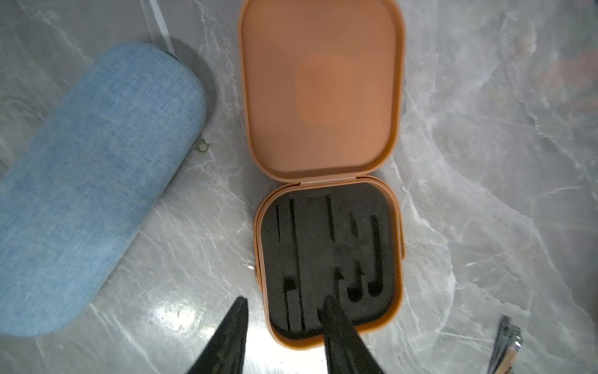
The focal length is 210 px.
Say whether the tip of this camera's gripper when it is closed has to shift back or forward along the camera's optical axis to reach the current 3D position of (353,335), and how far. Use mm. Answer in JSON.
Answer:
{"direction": "back", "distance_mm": 26}

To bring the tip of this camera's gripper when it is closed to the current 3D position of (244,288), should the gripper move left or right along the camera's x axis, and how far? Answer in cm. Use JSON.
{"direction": "left", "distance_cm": 3.3}

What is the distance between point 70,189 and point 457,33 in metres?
0.299

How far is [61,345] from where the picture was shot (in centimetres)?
13.1

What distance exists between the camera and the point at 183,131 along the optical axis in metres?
0.123

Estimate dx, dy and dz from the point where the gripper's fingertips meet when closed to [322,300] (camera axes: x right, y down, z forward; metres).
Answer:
(0.024, 0.026, 0.058)

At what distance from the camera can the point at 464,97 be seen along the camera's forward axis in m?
0.186

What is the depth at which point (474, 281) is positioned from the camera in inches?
7.69

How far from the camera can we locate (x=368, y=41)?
12.9 cm

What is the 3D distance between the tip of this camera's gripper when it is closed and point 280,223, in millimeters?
56

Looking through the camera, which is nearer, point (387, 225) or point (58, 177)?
point (58, 177)

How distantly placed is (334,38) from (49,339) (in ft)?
0.813

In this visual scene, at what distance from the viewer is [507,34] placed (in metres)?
0.193

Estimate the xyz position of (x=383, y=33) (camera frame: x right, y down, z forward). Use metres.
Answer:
(0.059, -0.090, 0.129)

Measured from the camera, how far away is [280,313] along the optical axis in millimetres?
145

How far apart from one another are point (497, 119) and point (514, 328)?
192 millimetres

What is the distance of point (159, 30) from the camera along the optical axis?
0.137 metres

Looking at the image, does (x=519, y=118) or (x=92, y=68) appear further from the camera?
(x=519, y=118)

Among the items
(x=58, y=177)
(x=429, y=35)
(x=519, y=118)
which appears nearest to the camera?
(x=58, y=177)

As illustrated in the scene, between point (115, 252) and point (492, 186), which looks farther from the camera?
point (492, 186)

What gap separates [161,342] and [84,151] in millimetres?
123

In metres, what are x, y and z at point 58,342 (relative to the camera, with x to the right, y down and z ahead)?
(-0.145, 0.091, 0.131)

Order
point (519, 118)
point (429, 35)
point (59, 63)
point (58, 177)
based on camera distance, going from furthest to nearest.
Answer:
point (519, 118), point (429, 35), point (59, 63), point (58, 177)

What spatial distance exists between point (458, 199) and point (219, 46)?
0.230 metres

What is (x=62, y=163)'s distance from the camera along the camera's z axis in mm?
104

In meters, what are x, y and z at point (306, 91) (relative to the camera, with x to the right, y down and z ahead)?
(0.011, -0.058, 0.132)
